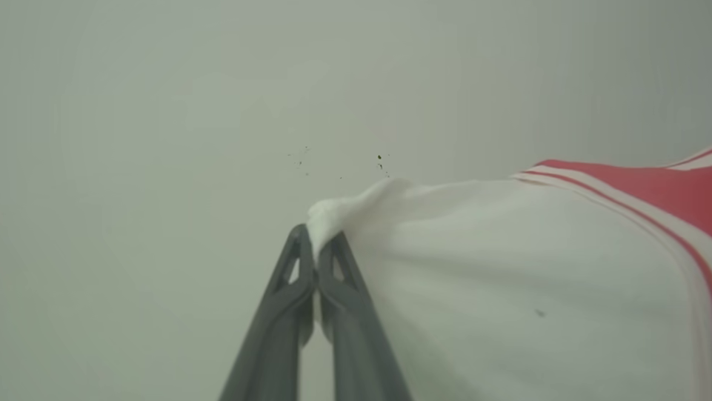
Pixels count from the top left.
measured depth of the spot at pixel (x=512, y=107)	50.3 centimetres
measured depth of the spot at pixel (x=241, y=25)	45.8 centimetres
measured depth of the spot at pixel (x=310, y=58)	46.6 centimetres
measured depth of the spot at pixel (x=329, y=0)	47.8 centimetres
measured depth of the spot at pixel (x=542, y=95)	51.0 centimetres
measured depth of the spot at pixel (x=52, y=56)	42.6 centimetres
